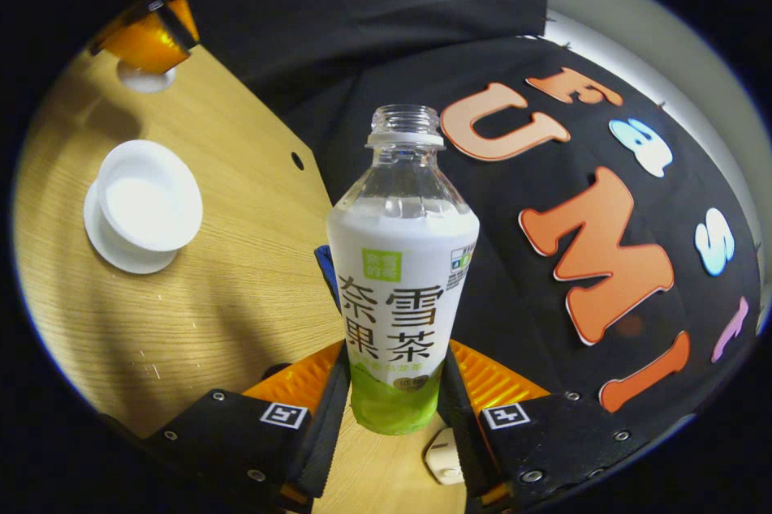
### Test: the bottle width greater than 10 cm? True or false?
false

